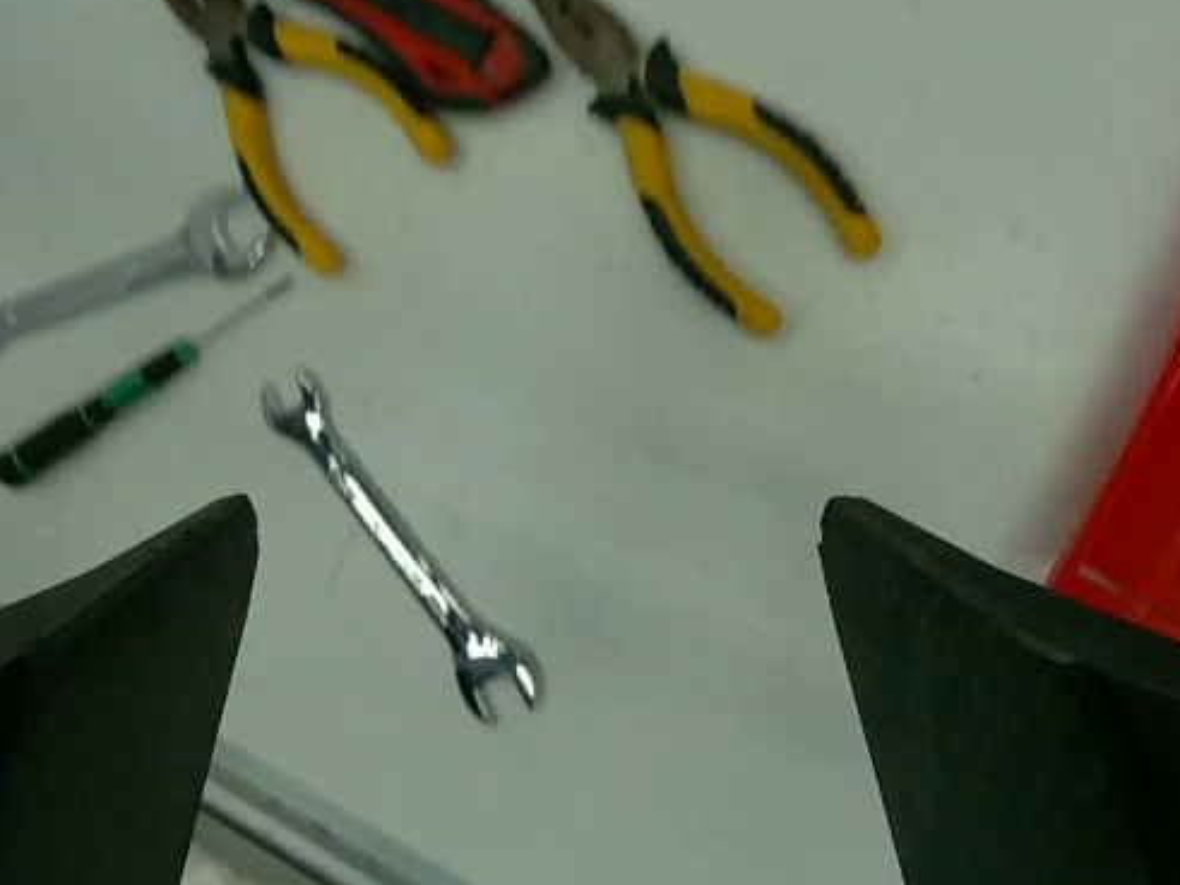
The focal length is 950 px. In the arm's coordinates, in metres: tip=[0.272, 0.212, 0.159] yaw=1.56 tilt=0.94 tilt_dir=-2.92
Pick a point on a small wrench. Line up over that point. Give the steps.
Small wrench: pixel (402, 561)
Spot straight below the gripper: (692, 476)
Gap right in the image ≈ -0.103 m
Gap up in the image ≈ -0.030 m
Image right, in the arm's axes = (cos(yaw), sin(yaw)) = (cos(1.56), sin(1.56)) = (0.011, 1.000)
Image up, in the arm's axes = (-sin(yaw), cos(yaw)) = (-1.000, 0.011)
Move = gap right * image right + gap up * image up = -0.103 * (0.011, 1.000) + (-0.030) * (-1.000, 0.011) = (0.029, -0.103) m
Goal = tip + move = (0.272, 0.212) + (0.029, -0.103) = (0.301, 0.109) m
Length of the move = sqrt(0.029^2 + (-0.103)^2) = 0.107 m
Lined up before moving (within 0.02 m)? 0.107 >= 0.02, so no
